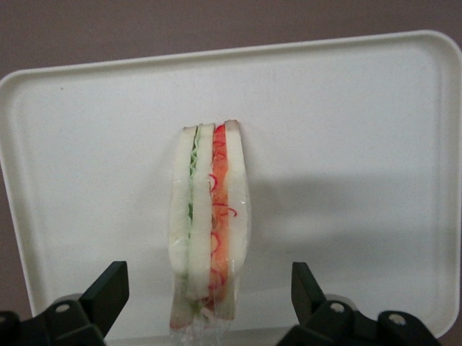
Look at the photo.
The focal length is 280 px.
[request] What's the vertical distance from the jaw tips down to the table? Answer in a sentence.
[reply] The drop is 8.4 centimeters.
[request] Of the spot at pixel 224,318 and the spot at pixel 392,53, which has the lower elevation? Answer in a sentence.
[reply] The spot at pixel 392,53 is lower.
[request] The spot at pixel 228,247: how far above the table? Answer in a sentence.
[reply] Its height is 8.6 centimeters.
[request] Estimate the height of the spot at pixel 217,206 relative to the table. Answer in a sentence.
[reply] Its height is 7.2 centimeters.
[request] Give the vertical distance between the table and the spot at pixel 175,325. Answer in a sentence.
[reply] It's 9.3 centimeters up.
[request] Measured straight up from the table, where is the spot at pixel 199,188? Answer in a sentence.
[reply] It's 6.5 centimeters up.
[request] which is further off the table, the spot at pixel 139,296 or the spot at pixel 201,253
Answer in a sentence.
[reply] It's the spot at pixel 201,253.
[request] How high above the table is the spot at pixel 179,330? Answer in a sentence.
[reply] It's 9.3 centimeters up.
